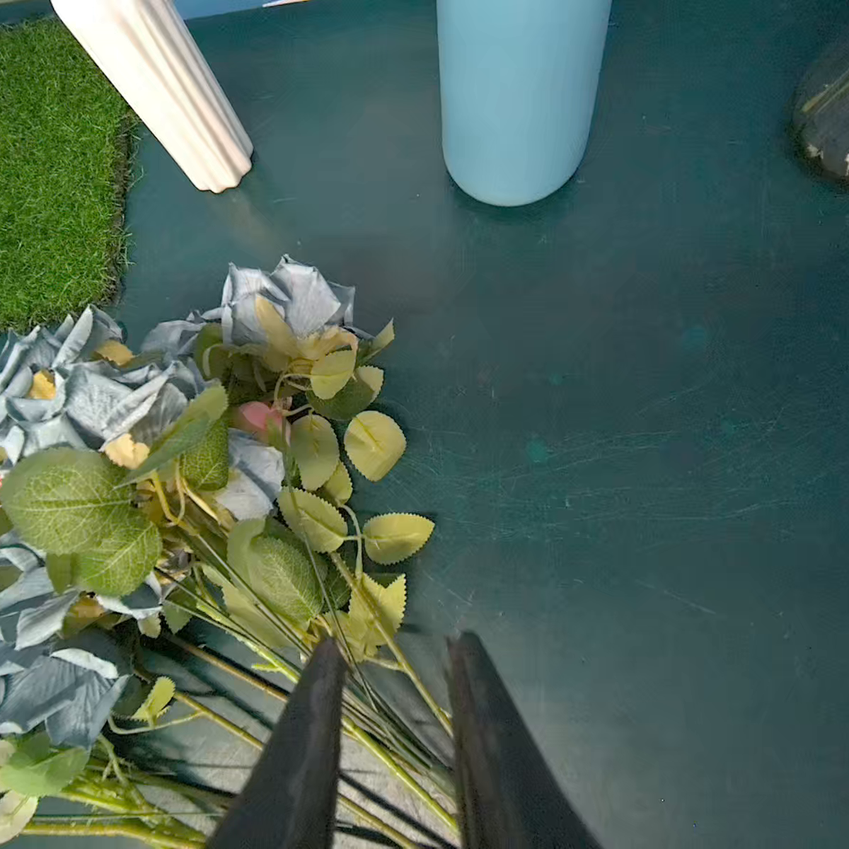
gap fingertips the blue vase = 26.4 centimeters
